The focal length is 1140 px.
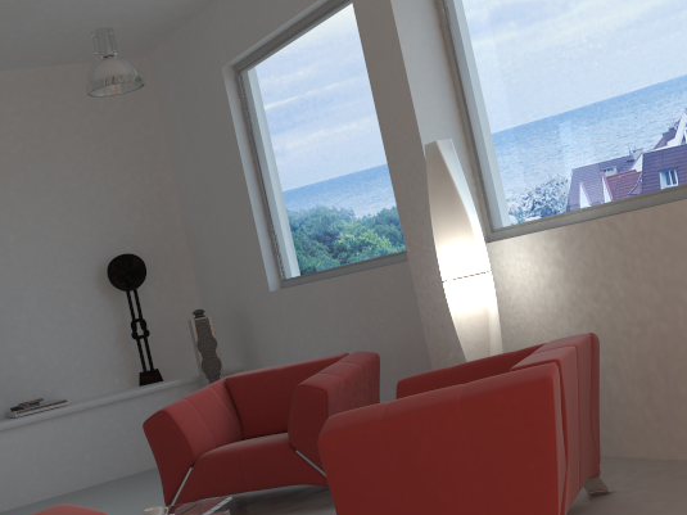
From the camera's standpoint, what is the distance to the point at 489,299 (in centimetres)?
590

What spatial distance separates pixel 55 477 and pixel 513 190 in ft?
15.0

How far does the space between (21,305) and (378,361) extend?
395cm

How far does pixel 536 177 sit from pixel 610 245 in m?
0.75

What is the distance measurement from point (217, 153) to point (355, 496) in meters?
5.51

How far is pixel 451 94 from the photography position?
6541 millimetres

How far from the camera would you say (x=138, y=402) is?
30.4ft

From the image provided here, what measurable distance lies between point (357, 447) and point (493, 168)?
267 cm

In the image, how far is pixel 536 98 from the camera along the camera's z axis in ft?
19.7

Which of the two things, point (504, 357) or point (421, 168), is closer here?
point (504, 357)

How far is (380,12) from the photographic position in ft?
21.4

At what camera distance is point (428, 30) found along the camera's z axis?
652cm

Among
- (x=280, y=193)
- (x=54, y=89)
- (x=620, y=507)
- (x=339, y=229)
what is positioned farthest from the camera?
(x=54, y=89)

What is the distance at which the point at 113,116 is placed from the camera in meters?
10.1

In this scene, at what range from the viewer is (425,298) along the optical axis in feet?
21.8

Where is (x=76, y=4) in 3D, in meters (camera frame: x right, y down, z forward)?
(-1.91, -1.81, 8.19)

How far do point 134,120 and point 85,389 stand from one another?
95.1 inches

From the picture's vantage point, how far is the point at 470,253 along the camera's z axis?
5889mm

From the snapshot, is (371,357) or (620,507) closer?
(620,507)

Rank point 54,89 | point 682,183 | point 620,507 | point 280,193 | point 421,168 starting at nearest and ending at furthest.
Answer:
point 620,507
point 682,183
point 421,168
point 280,193
point 54,89

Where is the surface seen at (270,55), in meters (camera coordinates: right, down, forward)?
(-0.54, -1.50, 8.50)

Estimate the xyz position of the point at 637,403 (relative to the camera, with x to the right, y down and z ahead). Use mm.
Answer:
(1441, 717, 5553)

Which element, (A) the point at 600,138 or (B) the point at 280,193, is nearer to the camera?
(A) the point at 600,138
